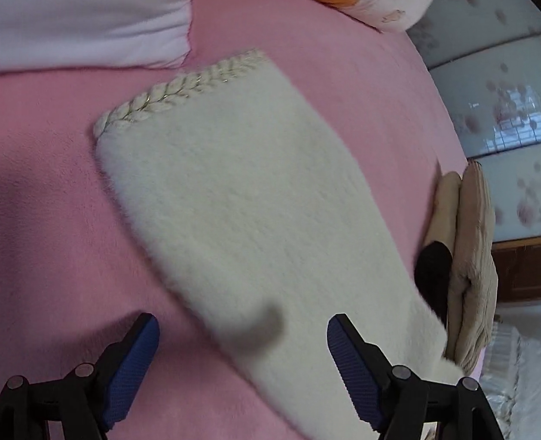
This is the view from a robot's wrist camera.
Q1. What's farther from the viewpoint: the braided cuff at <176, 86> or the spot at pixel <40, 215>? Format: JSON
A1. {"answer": "braided cuff at <176, 86>"}

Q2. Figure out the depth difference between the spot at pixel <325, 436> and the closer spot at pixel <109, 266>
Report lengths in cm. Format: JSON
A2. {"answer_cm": 5.0}

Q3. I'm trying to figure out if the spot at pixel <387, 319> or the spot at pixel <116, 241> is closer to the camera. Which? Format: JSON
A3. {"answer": "spot at pixel <116, 241>"}

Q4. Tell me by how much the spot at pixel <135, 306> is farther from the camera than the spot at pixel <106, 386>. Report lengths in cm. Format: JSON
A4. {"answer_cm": 4.2}

